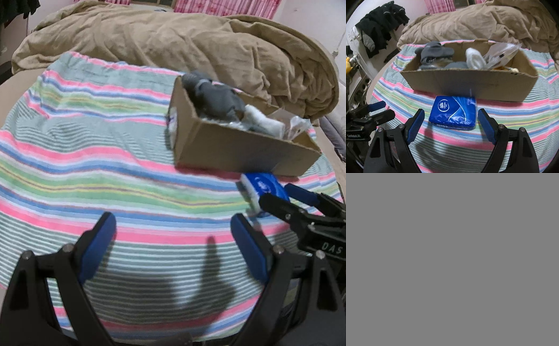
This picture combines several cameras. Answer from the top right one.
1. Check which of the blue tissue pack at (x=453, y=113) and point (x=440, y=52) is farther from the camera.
point (x=440, y=52)
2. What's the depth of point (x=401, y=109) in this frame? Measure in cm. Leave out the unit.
16.8
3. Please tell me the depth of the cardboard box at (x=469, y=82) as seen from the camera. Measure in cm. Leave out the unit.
11.4
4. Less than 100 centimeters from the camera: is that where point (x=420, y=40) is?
Yep.
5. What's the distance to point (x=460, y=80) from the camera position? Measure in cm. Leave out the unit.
11.6
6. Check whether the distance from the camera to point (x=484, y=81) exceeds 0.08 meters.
Yep.
